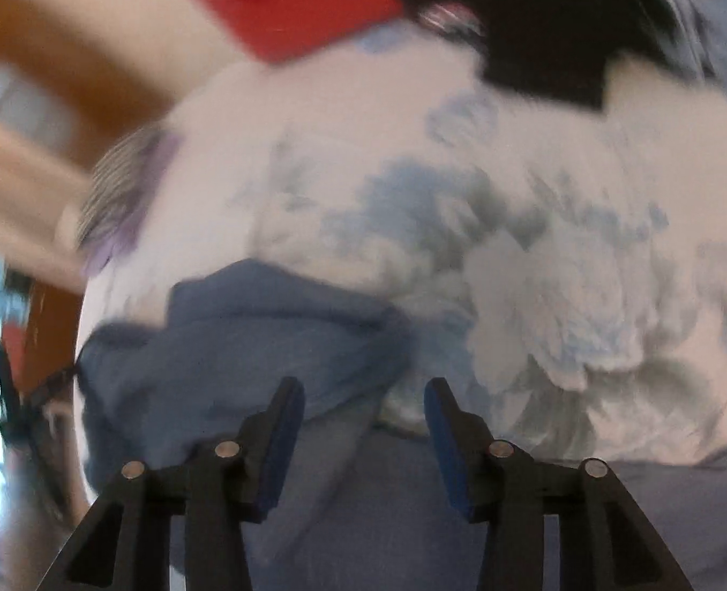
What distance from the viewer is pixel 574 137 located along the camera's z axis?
0.592ft

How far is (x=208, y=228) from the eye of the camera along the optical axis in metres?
0.330

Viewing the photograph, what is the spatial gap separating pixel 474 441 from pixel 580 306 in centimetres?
12.2

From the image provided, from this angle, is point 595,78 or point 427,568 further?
point 595,78

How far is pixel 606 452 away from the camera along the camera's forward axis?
0.428 ft

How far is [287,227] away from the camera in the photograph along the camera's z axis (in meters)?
0.271

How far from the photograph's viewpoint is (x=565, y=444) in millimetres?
142

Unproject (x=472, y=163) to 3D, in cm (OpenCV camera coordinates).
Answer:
(7.6, -9.2, 21.1)

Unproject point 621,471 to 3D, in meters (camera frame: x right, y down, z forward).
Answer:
(0.141, 0.096, 0.121)

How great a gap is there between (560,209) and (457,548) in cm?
20.8

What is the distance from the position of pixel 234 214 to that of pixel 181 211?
126 mm

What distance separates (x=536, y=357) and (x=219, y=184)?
0.362m

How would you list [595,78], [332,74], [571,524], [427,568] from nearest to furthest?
1. [571,524]
2. [427,568]
3. [595,78]
4. [332,74]

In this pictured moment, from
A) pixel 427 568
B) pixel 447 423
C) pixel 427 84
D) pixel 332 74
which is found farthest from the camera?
pixel 332 74

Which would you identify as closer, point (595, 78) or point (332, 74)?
point (595, 78)

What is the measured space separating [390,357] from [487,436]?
10.9 centimetres

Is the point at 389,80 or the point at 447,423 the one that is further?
the point at 389,80

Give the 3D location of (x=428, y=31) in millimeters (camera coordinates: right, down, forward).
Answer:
(72, -300, 284)

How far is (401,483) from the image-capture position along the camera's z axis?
0.165 meters

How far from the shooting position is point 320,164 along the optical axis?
278 millimetres

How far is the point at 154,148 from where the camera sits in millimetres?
460

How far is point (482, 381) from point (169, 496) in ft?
0.515

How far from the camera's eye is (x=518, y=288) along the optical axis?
0.174 metres
